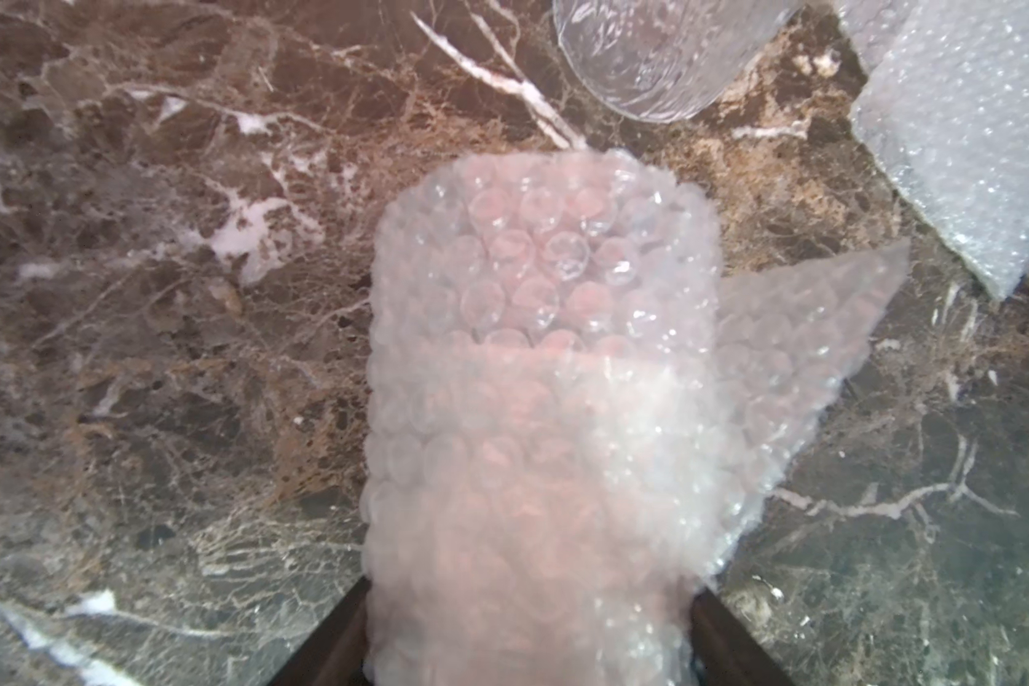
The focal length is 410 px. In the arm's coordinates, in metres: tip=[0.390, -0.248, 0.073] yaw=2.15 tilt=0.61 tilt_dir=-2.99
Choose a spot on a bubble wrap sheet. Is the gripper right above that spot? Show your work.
Bubble wrap sheet: pixel (988, 109)
Spot straight below the gripper: (482, 518)
Offset right in the image ≈ 0.256 m
Offset up in the image ≈ 0.178 m
Image right, in the arm's axes = (cos(yaw), sin(yaw)) = (cos(2.15), sin(2.15)) = (-0.547, 0.837)
Image up, in the arm's axes = (-sin(yaw), cos(yaw)) = (-0.837, -0.547)
Move = offset right × image right + offset up × image up = 0.256 × (-0.547, 0.837) + 0.178 × (-0.837, -0.547) = (-0.289, 0.117) m
Target = tip + move = (0.390, -0.248) + (-0.289, 0.117) = (0.101, -0.131) m
Length of the move = √((-0.289)² + 0.117²) = 0.312 m
Lined up (within 0.02 m)? 0.312 ≥ 0.02, so no
